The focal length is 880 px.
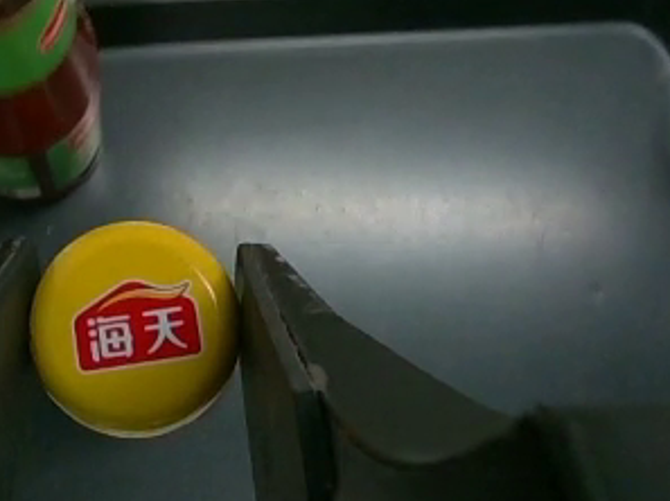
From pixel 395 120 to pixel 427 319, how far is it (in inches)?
3.08

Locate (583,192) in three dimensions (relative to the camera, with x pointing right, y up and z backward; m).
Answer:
(0.097, 0.024, -0.373)

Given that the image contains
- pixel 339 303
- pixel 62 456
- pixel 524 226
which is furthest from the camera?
pixel 524 226

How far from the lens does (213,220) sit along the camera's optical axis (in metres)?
0.334

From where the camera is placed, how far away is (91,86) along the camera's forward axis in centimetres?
23.4

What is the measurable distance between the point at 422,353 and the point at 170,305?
0.230 m

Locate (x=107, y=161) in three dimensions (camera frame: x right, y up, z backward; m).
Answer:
(-0.086, 0.034, -0.326)

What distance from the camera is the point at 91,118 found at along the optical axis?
25.4cm

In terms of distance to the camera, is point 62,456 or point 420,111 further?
point 420,111

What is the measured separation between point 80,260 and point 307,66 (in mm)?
235

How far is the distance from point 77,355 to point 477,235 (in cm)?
25.2

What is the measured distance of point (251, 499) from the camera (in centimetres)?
32.7

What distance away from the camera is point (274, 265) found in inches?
5.10

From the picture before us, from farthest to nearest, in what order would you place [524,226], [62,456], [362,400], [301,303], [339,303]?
[524,226] → [339,303] → [62,456] → [301,303] → [362,400]

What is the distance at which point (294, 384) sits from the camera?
8.7 cm

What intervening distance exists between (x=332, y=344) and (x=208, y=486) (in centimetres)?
24.0

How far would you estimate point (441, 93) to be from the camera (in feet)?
1.191

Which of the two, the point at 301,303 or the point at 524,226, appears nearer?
the point at 301,303

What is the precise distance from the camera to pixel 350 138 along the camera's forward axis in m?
0.351

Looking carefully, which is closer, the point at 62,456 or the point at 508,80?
the point at 62,456

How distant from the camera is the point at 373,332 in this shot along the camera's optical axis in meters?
0.346

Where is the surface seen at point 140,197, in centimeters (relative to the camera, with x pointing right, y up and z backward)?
(-7.3, 2.0, -32.8)

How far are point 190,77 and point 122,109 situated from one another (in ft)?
0.097
